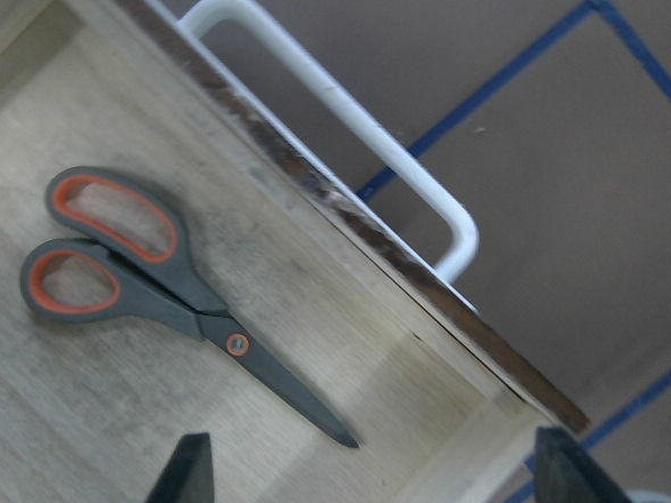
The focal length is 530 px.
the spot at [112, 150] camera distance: 262 millimetres
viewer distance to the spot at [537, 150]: 366 millimetres
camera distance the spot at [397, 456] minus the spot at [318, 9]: -88 millimetres
